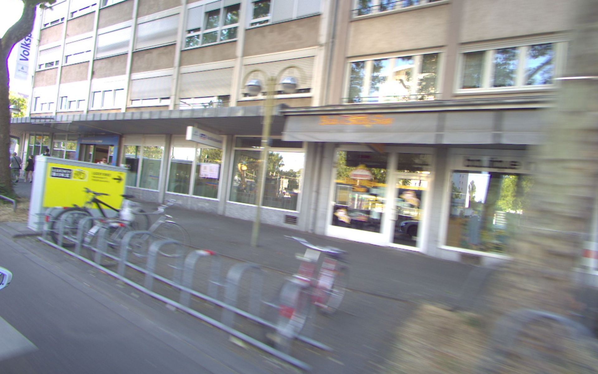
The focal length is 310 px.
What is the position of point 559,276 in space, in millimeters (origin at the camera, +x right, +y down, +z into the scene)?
(2211, 666, 2622)

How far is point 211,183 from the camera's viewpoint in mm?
12647

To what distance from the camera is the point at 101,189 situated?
731 cm

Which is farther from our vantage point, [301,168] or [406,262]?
[301,168]

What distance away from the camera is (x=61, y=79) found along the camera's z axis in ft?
63.6

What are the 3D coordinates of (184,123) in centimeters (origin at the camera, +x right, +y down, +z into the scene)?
(-419, -247, 1107)

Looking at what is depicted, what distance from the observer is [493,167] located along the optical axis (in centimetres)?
782

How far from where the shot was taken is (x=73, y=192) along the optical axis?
22.3ft

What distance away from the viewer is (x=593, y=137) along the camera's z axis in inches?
95.4

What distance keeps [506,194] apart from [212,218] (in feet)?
31.0

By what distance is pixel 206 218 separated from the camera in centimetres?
1118

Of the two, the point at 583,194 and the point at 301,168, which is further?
the point at 301,168

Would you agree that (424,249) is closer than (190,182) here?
Yes

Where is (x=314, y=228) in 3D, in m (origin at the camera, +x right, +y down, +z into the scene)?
(0.46, 1.07, 10.24)

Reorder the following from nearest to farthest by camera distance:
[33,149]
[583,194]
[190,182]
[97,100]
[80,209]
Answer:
1. [583,194]
2. [80,209]
3. [190,182]
4. [97,100]
5. [33,149]

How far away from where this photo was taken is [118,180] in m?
7.64

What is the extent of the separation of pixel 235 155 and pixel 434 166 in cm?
744

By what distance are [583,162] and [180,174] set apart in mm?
14075

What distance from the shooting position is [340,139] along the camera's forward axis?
7.40 m

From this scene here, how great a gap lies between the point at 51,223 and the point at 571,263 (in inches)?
283

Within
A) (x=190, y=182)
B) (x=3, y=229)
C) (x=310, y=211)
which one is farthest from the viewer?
(x=190, y=182)

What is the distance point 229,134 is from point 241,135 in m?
0.54

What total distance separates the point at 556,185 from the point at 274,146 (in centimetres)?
993
